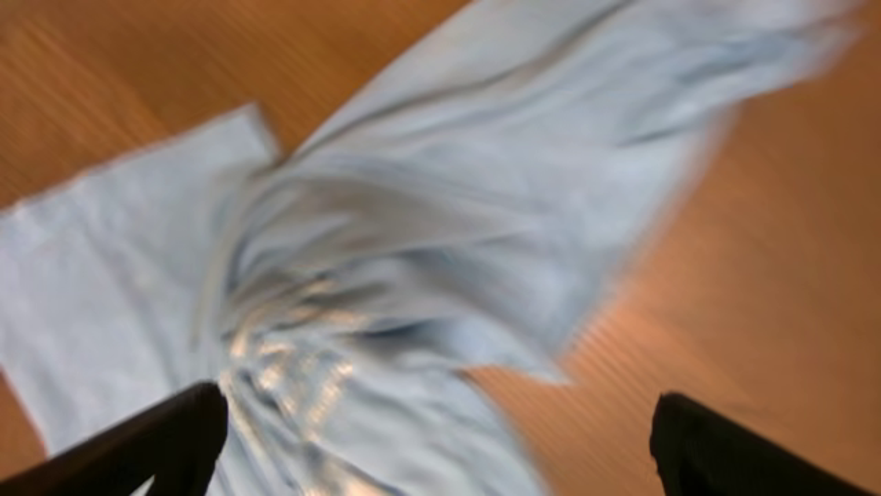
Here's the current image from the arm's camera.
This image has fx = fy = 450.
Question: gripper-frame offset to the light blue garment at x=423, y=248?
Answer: left 0.010 m / down 0.046 m / forward 0.171 m

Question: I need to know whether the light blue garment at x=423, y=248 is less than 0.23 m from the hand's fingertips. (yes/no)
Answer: yes

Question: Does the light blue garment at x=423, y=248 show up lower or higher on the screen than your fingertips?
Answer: higher

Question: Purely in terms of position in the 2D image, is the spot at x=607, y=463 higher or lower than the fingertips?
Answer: lower

